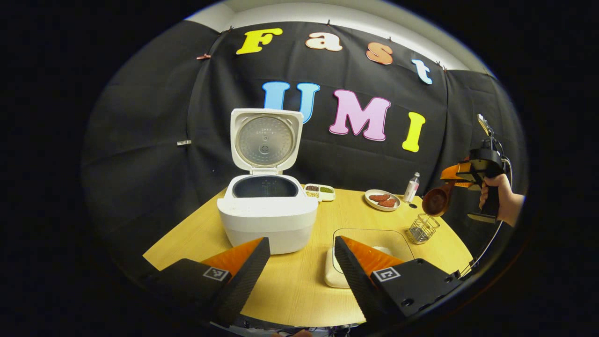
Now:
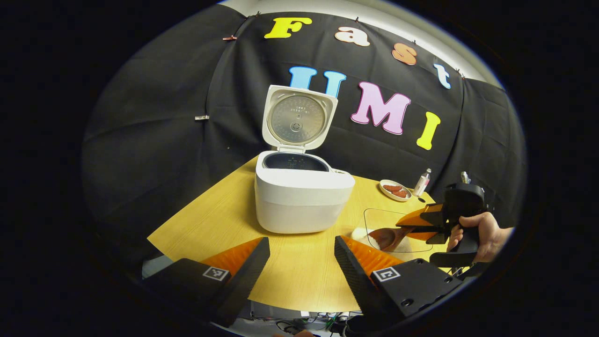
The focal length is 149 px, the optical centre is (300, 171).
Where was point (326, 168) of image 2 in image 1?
[297, 190]
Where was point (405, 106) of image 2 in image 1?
[385, 109]
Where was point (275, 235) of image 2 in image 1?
hidden
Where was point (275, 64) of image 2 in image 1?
[248, 81]
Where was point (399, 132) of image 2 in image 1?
[382, 138]
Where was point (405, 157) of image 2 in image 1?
[391, 163]
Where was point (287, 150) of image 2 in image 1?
[259, 172]
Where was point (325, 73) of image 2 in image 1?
[298, 85]
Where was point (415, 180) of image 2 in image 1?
[404, 186]
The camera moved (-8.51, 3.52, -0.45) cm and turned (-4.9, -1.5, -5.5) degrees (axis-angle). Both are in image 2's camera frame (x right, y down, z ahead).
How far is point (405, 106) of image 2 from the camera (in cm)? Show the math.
In image 1: (385, 109)
Lens distortion: too large to triangulate
Depth ≈ 67.7 cm
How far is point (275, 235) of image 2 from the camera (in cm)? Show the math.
In image 1: hidden, so can't triangulate
Depth ≈ 36.3 cm
